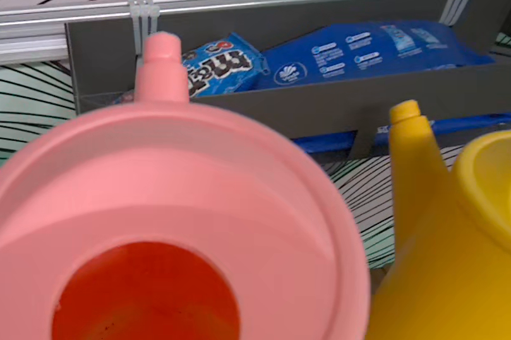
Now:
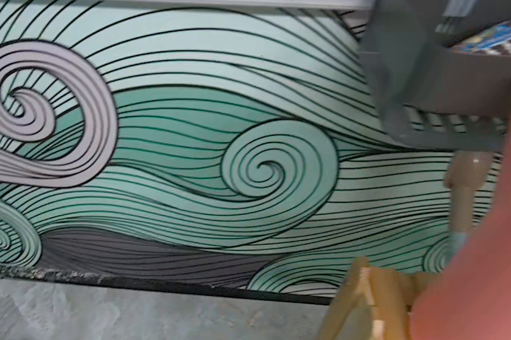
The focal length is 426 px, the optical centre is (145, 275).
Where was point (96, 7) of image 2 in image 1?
out of view
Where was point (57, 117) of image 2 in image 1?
out of view
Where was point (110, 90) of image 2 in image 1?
out of view
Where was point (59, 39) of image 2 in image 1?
out of view
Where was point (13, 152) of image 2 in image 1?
out of view
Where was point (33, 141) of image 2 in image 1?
out of view
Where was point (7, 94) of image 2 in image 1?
out of view
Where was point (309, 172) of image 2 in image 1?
hidden
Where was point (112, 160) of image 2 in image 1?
out of view
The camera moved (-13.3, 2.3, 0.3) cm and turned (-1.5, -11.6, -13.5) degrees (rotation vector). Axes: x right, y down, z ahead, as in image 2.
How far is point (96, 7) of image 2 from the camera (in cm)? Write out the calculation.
Match in image 1: out of view, so can't triangulate
Depth: about 40.9 cm
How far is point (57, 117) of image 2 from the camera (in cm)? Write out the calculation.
Match in image 1: out of view, so can't triangulate
Depth: about 49.4 cm
